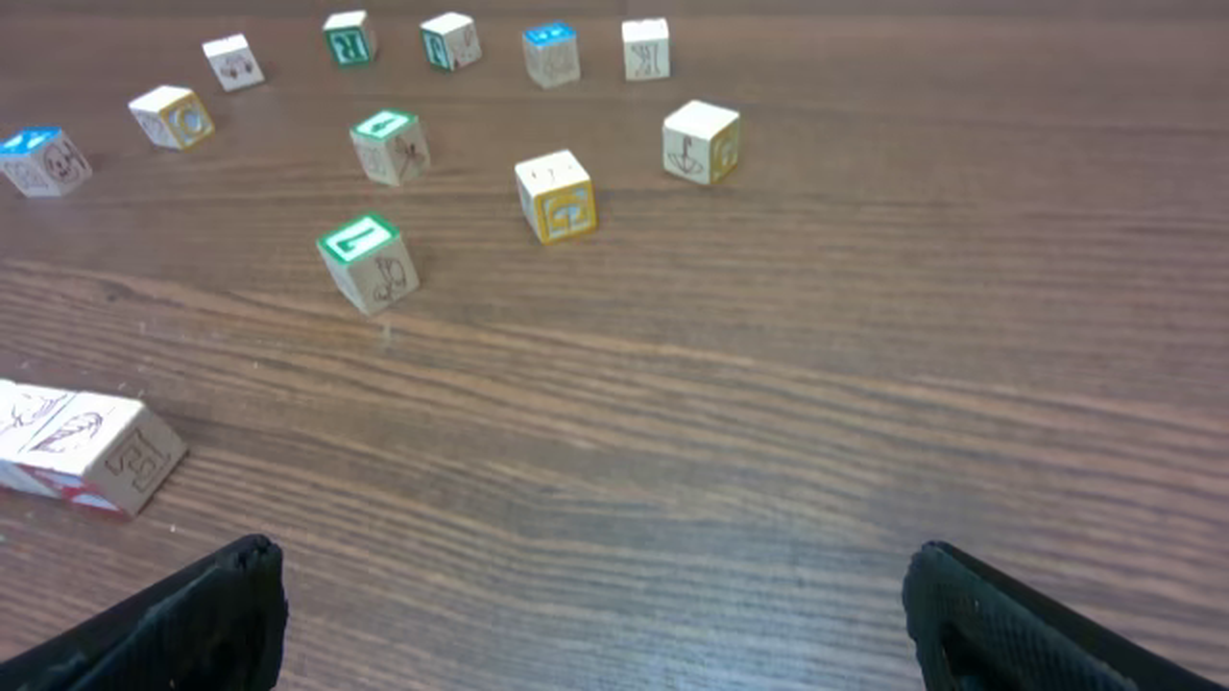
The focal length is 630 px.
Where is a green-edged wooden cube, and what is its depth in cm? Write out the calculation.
Pixel: (390, 141)
Edges: (378, 114), (407, 179)
Apparent size = sqrt((407 - 378)^2 + (179 - 114)^2) = 71 px
Real size: about 4.0 cm
Distance from the camera = focal length * real size / apparent size = 630 * 4.0 / 71 = 35.5 cm
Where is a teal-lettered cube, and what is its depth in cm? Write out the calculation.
Pixel: (365, 252)
Edges: (347, 223), (393, 303)
Apparent size = sqrt((393 - 347)^2 + (303 - 223)^2) = 92 px
Real size: about 4.1 cm
Distance from the camera = focal length * real size / apparent size = 630 * 4.1 / 92 = 28.1 cm
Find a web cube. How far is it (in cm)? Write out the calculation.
Pixel: (552, 179)
Edges: (544, 155), (569, 236)
Apparent size = sqrt((569 - 544)^2 + (236 - 155)^2) = 85 px
Real size: about 4.2 cm
Distance from the camera = focal length * real size / apparent size = 630 * 4.2 / 85 = 31.1 cm
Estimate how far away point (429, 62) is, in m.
0.492
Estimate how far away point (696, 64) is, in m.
0.444
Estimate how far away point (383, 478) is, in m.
0.225
